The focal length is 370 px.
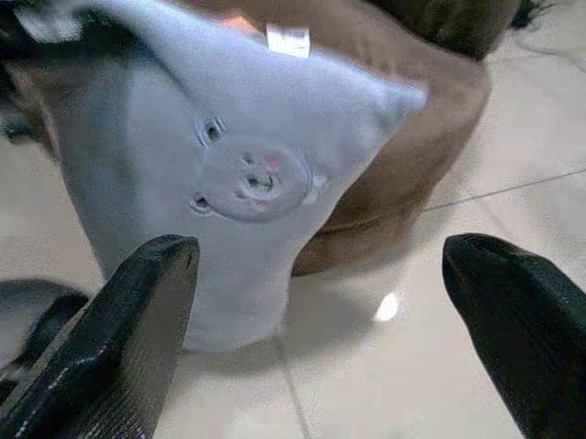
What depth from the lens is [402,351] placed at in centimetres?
61.5

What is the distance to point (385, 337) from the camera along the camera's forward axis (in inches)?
24.75

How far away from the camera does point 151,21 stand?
20.5cm

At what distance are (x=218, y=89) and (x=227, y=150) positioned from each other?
42 mm

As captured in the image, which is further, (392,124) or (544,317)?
(392,124)

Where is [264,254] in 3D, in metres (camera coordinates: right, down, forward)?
(-0.023, 0.033, 0.329)

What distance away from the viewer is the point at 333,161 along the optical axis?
0.869ft

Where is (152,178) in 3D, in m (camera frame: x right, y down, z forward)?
(-0.100, -0.028, 0.269)

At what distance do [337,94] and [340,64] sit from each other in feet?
0.066

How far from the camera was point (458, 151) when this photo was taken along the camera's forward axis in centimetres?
56.2

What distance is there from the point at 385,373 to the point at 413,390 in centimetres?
4.7

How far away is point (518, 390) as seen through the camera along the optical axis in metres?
0.074

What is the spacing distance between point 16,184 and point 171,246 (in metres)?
0.961

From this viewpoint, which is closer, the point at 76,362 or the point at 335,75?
the point at 76,362

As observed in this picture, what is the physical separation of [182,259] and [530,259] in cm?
7.7

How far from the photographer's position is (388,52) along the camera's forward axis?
0.477 metres

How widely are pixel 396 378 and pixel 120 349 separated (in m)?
0.613

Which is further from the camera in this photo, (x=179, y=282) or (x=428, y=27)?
(x=428, y=27)

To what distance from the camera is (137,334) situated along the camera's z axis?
2.51 inches

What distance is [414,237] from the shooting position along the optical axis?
2.533 feet

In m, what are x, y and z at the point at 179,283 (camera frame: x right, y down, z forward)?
(-0.026, 0.016, 0.088)

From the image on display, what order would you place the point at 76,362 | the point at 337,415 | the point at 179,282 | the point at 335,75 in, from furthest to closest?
1. the point at 337,415
2. the point at 335,75
3. the point at 179,282
4. the point at 76,362

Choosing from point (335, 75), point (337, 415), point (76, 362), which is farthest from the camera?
point (337, 415)
